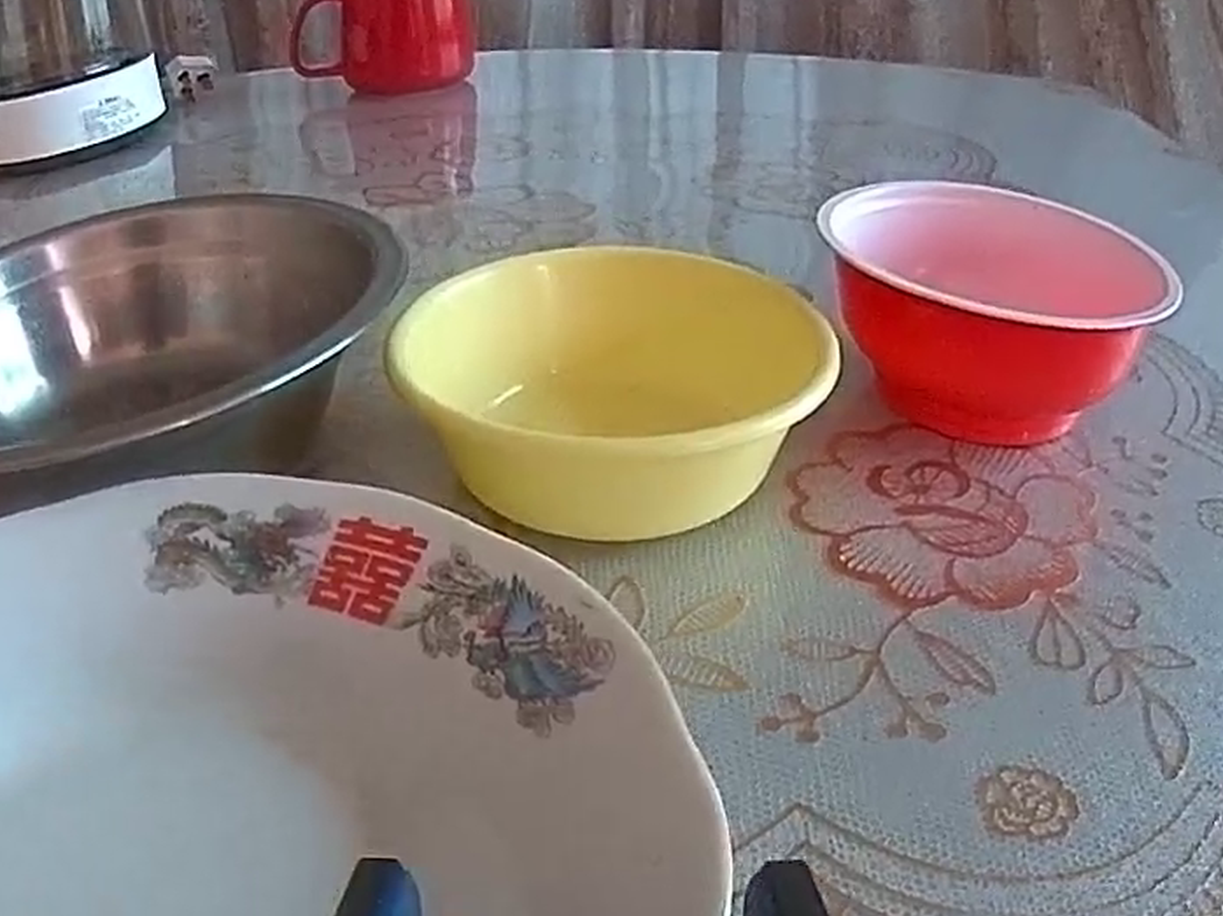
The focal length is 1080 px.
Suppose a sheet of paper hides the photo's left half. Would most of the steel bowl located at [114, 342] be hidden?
yes
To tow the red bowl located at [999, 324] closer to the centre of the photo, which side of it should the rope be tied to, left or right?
left
